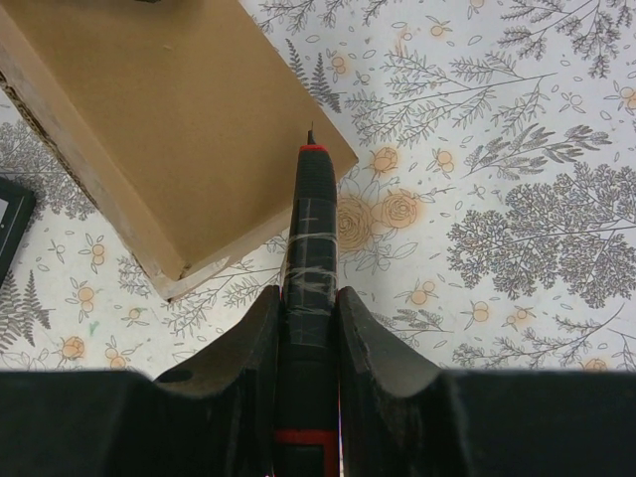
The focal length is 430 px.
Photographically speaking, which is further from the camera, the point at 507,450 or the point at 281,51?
the point at 281,51

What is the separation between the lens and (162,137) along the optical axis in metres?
0.201

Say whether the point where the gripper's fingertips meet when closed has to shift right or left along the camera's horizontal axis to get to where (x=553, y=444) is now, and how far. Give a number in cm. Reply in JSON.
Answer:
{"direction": "right", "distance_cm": 2.0}

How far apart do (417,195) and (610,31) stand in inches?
7.43

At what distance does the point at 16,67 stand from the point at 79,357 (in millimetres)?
226

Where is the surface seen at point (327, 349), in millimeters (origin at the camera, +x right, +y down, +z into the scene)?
(3, 31, 120)

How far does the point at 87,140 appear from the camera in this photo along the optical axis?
0.193 meters

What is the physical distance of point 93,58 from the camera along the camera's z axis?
0.201 meters

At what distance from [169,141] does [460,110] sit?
0.223 meters

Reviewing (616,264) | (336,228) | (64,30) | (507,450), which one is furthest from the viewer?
(616,264)

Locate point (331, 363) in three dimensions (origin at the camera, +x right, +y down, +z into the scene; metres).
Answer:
(0.004, 0.034, 0.118)

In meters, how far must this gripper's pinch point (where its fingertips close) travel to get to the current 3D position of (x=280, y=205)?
0.075

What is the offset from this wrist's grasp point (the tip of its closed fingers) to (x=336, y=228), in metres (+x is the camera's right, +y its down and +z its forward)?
(0.009, -0.024, 0.004)

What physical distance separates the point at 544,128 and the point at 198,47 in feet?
0.832

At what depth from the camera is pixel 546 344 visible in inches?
12.60

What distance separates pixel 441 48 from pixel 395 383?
321 mm

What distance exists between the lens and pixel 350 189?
0.330m

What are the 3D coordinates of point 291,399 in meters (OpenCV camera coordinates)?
(-0.007, 0.042, 0.110)

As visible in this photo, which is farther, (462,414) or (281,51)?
(281,51)

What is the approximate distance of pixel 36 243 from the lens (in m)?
0.340

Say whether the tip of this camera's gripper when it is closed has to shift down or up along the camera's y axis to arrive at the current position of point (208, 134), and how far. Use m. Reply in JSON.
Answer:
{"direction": "up", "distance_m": 0.071}

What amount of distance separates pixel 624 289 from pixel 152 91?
1.131ft

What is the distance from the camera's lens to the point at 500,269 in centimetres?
32.3

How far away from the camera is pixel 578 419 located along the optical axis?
0.031 metres

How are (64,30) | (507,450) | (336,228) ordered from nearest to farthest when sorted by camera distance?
(507,450) → (336,228) → (64,30)

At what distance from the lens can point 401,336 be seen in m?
0.325
